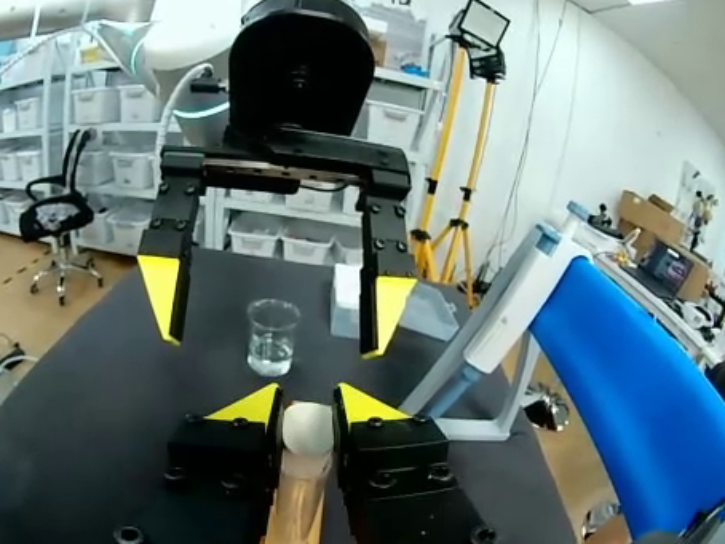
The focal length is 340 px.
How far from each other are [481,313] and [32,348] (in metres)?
1.84

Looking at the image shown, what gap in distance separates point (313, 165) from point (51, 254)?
272.1cm

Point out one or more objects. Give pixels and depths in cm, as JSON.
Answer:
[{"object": "pipette", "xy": [507, 313], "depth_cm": 23.1}]

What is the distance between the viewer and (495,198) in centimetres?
237.7

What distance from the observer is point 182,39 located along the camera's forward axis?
21.2cm

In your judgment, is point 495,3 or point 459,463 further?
point 495,3

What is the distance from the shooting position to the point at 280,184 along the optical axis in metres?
0.18

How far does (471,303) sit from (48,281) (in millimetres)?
2938

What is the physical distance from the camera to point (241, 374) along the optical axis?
402mm

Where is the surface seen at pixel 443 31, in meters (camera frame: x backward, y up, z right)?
(-1.848, 1.635, 0.628)

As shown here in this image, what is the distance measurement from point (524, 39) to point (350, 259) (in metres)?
2.13

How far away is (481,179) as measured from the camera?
7.582ft

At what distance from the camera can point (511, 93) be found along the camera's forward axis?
80.74 inches

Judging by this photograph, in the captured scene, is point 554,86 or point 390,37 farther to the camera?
point 554,86

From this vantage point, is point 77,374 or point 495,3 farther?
point 495,3

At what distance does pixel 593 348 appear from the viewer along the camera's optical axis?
0.554 ft

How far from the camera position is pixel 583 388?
0.16 metres

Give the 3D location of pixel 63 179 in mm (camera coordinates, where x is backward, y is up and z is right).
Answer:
(-1350, 557, -1744)
